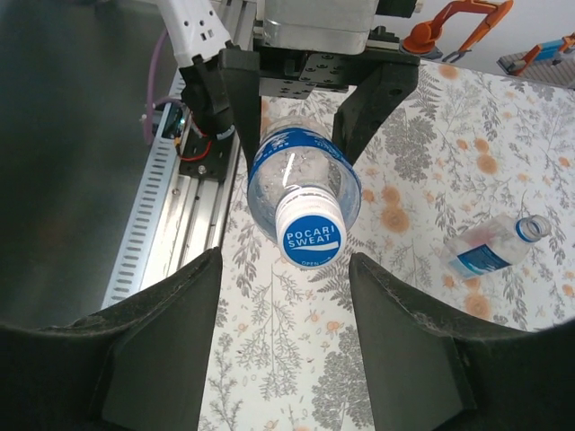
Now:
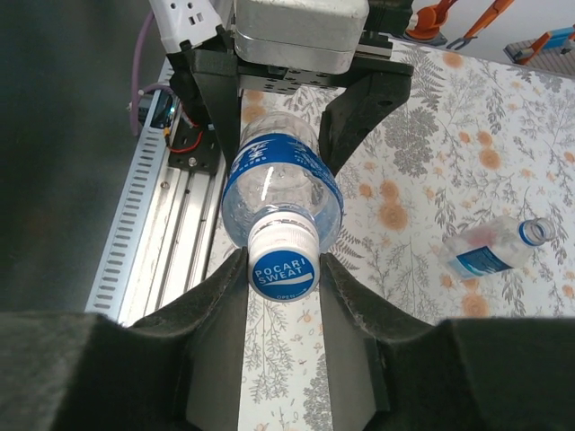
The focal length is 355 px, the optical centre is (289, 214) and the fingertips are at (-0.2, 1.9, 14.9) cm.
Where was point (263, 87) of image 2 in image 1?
[279, 91]
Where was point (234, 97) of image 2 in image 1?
[256, 94]
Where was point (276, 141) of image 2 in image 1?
[295, 132]
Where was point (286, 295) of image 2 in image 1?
[310, 262]
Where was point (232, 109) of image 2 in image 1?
[254, 106]
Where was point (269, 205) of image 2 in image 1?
[293, 184]
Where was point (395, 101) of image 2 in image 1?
[405, 90]
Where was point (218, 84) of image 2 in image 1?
[243, 80]
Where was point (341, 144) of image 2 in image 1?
[355, 137]
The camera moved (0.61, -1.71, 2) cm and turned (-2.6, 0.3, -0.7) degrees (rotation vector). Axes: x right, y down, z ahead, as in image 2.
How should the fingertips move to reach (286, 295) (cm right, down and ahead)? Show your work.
Match in image 1: (310, 262)
Lens distortion: small
Without the rotation = (310, 262) rotated by (2.6, -0.3, 0.7) degrees = (308, 246)
Parallax in y = 246 - 295 = -49 px
Pixels from centre = 246 - 214 = 32 px
Depth = (focal length * move down - pixels from centre * move ahead) / parallax = (355 * (-1.71) - 32 * 2) / (-49) = (-607.05 - 64) / (-49) = -671.05 / (-49) = 13.7 cm
Right of the camera = (x - centre x) * depth / focal length = (286 - 289) * 13.7 / 355 = -0.1 cm
Down from the camera = (y - centre y) * depth / focal length = (295 - 214) * 13.7 / 355 = 3.1 cm
From the fingertips = (right, down, depth) - fingertips = (-0.1, 3.1, 13.7) - (-0.2, 1.9, 14.9) = (0.1, 1.2, -1.2) cm
Would the fingertips close on that exact spot? yes
